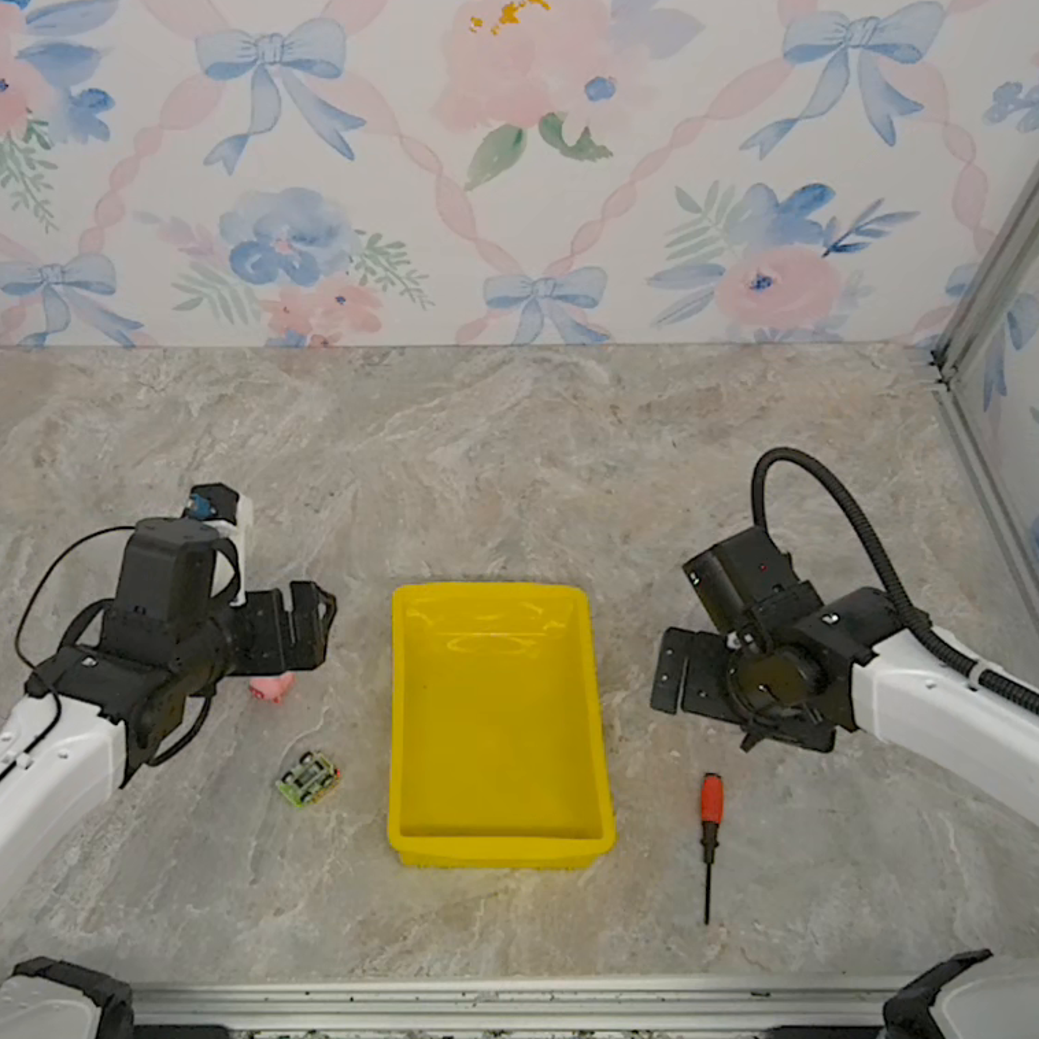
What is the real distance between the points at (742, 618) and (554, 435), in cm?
48.6
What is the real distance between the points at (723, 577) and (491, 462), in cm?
44.4
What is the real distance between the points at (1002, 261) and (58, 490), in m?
1.058
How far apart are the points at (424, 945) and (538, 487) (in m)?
0.477
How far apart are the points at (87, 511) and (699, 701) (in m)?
0.654
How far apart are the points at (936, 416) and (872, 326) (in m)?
0.130
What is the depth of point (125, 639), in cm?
66.1
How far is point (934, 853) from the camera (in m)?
0.862
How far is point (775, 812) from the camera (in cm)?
88.7
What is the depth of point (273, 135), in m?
1.038
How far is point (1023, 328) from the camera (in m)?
1.138
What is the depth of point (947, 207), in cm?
110.1
